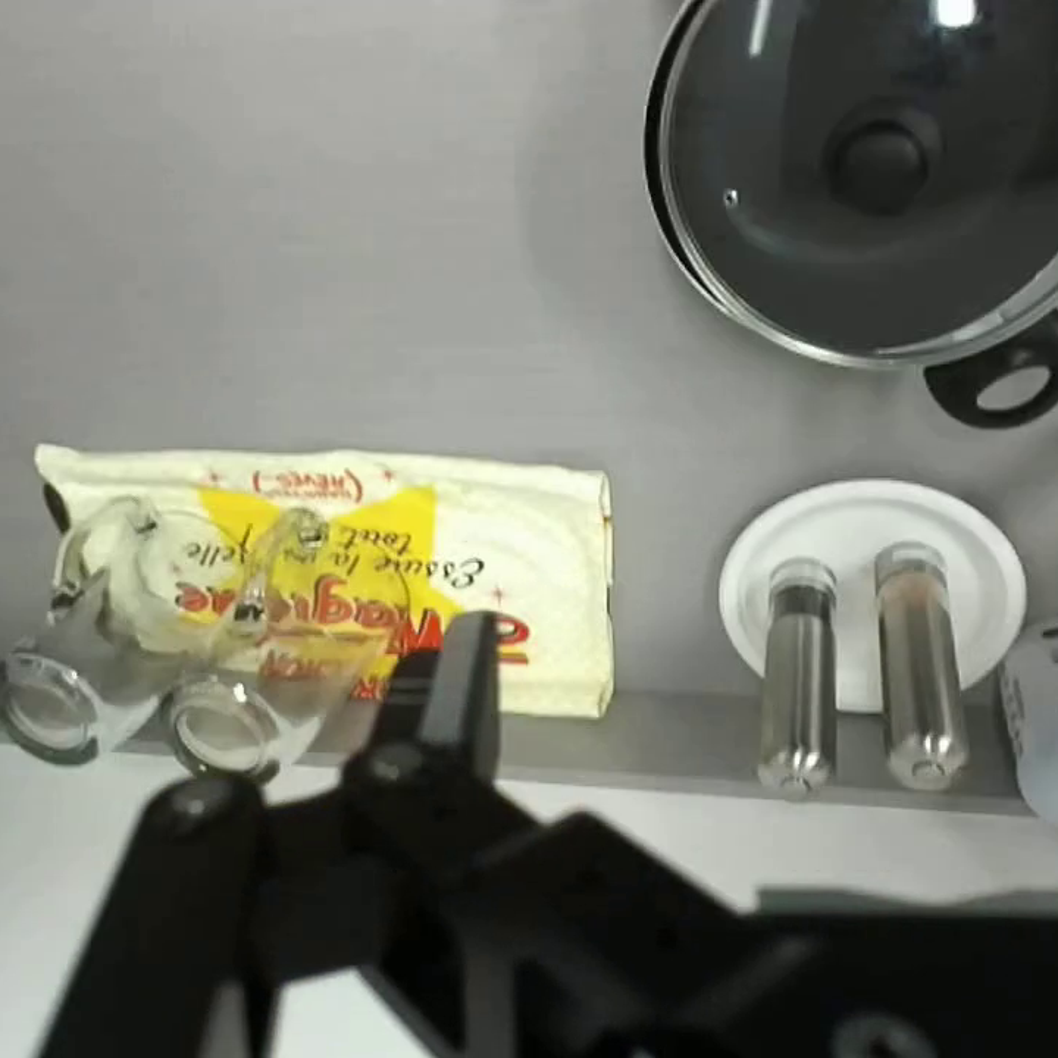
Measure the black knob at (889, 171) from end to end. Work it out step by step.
True size ≈ 4.9 cm
Opposite edges: (834, 144), (921, 187)
Size in pixels = √((921 − 834)² + (187 − 144)²) = 97 px
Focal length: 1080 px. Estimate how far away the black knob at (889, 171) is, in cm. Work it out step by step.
Distance from the camera = focal length × true size / size in pixels = 1080 × 4.9 / 97 = 54.6 cm
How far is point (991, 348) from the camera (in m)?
0.627
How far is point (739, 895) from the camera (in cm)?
86.5
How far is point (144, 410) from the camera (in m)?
0.912
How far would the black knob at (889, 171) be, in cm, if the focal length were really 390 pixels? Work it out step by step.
Distance from the camera = focal length × true size / size in pixels = 390 × 4.9 / 97 = 19.7 cm
